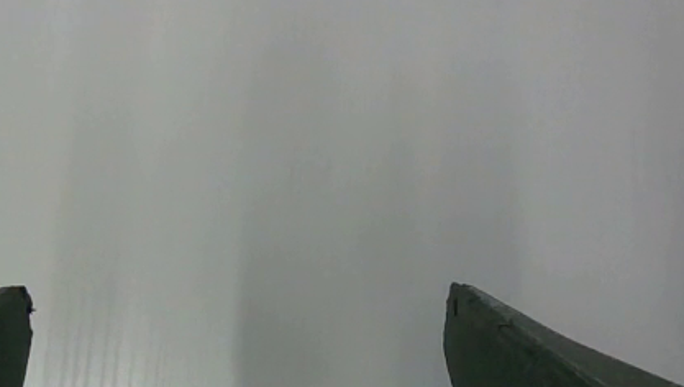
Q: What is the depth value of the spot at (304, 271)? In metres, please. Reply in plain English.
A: Looking through the camera, the spot at (304, 271) is about 0.223 m away.
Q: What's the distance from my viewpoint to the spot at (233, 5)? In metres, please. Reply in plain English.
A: Relative to the camera, the spot at (233, 5) sits at a depth of 0.249 m.
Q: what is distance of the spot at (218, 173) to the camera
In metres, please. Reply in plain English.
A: The spot at (218, 173) sits 0.233 m from the camera.
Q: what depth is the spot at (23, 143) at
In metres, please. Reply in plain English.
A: The camera is separated from the spot at (23, 143) by 0.238 m.
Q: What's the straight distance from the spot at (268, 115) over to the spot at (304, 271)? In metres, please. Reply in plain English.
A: The distance from the spot at (268, 115) to the spot at (304, 271) is 0.054 m.
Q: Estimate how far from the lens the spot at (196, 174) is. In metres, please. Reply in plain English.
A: The spot at (196, 174) appears at a camera distance of 0.233 m.
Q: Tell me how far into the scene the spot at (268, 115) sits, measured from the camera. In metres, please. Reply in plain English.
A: In camera coordinates, the spot at (268, 115) has a depth of 0.238 m.
